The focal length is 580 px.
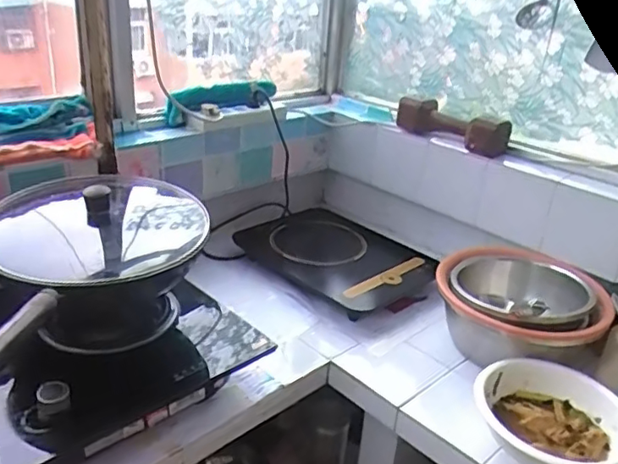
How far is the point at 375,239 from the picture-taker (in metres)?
1.27

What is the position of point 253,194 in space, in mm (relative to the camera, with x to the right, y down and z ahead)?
(-131, -89, 1369)

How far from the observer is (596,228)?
1.07 metres

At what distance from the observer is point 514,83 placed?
47.57 inches

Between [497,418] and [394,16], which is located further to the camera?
[394,16]

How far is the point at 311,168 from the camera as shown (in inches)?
55.53

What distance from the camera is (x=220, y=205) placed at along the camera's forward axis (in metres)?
1.34

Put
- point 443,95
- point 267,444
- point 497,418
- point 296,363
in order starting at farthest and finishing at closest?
point 443,95 > point 267,444 > point 296,363 > point 497,418

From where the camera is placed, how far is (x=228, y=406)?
882 mm

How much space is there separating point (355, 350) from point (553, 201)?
0.48 m

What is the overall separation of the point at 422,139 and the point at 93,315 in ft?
2.66

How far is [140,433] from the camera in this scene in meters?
0.79

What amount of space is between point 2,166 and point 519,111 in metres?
0.99

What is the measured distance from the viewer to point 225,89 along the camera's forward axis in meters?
1.27

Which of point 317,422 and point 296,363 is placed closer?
point 296,363

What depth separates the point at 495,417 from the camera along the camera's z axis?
843 mm

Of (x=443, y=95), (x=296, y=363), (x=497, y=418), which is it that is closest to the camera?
(x=497, y=418)

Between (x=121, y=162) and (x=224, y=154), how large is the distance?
0.25 metres

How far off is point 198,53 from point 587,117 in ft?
2.88

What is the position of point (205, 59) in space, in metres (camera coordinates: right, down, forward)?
(-0.247, -0.410, 1.384)

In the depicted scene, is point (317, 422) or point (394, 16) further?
point (394, 16)

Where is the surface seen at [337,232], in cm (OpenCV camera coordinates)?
(6.3, 0.1, 128.9)

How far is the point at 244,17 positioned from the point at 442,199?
2.024 ft
